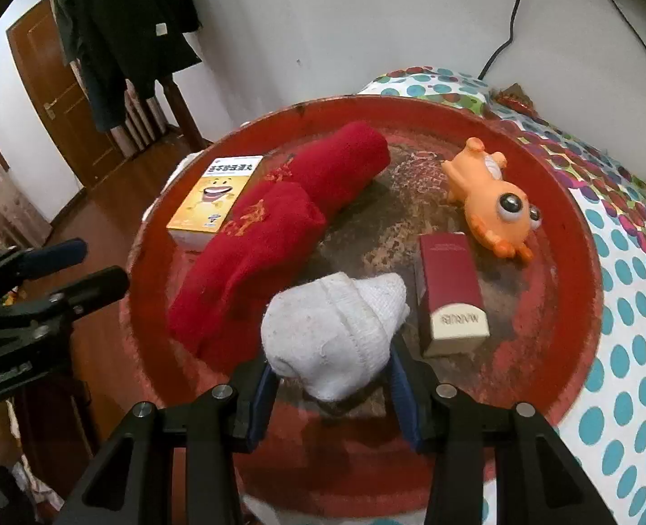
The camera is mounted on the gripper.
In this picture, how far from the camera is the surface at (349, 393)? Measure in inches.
About 3.7 inches.
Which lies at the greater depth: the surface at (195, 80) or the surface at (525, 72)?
The surface at (195, 80).
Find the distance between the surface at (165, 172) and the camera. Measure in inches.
About 63.6 inches.
